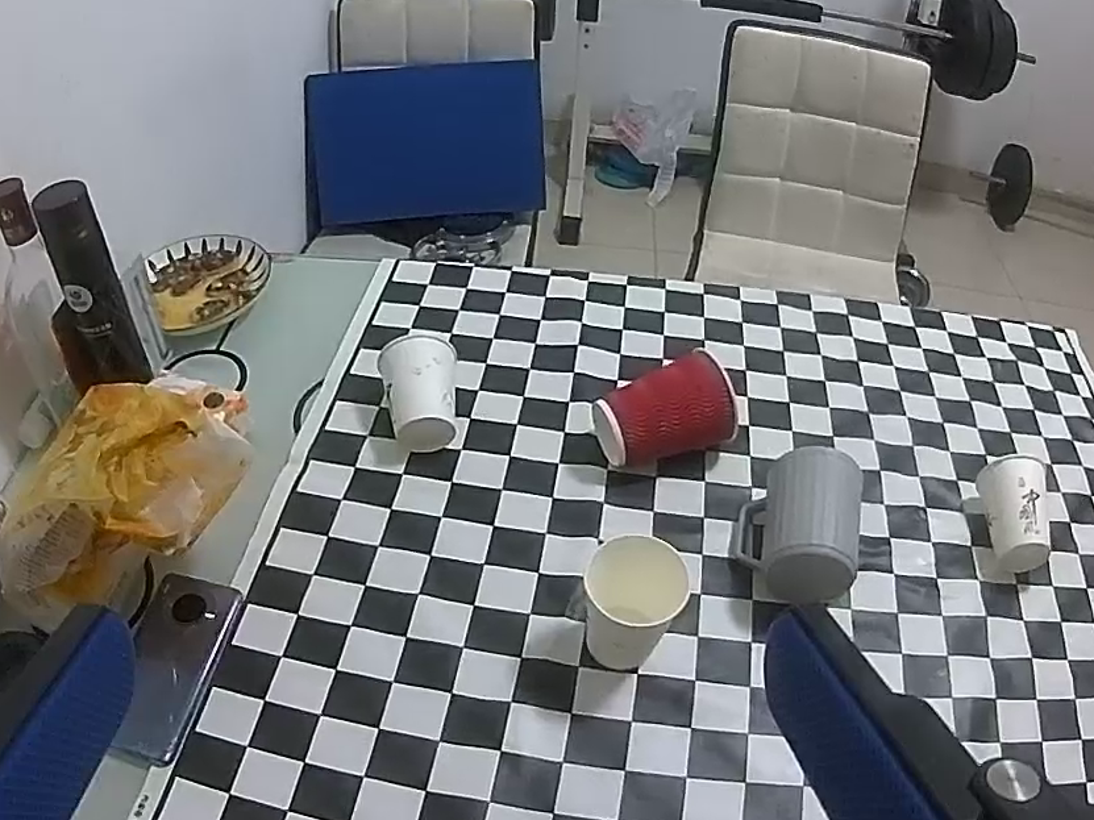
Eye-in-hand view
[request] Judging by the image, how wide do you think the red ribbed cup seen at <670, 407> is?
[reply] 8.5cm
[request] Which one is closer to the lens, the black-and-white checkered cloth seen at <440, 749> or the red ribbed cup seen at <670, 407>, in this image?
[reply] the black-and-white checkered cloth
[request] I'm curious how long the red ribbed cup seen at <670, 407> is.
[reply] 13.1cm
